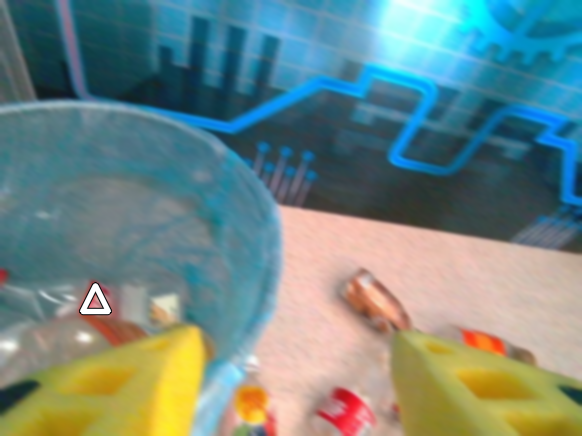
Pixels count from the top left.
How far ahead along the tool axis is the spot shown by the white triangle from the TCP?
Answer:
201 millimetres
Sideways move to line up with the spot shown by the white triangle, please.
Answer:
Left: 197 millimetres
